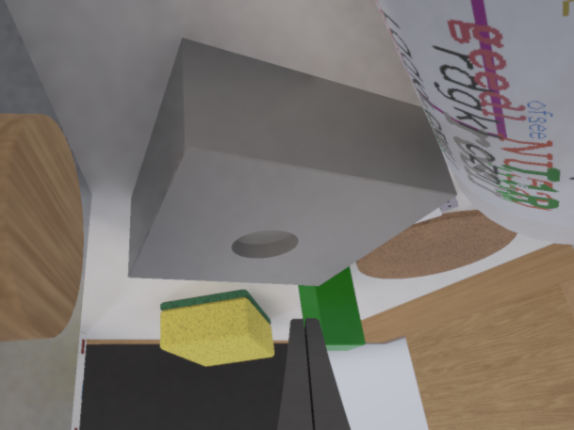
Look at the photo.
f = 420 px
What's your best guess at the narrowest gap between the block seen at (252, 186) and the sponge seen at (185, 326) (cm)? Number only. 11.3
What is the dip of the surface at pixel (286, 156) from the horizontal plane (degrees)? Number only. 90
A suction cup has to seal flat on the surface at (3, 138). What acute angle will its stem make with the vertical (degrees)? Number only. 75
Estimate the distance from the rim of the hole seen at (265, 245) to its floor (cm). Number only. 0.6
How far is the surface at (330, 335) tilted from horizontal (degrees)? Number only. 90
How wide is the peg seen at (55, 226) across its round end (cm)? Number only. 4.1
